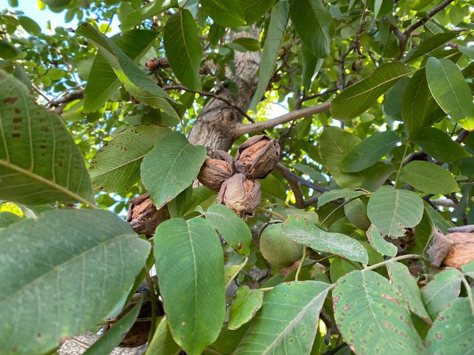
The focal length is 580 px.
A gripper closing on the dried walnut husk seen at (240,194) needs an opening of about 4 centimeters.
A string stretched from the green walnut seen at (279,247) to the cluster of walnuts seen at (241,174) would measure 9 centimeters.
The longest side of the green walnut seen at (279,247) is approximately 5 centimeters.
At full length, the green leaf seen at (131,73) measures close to 13 centimeters.
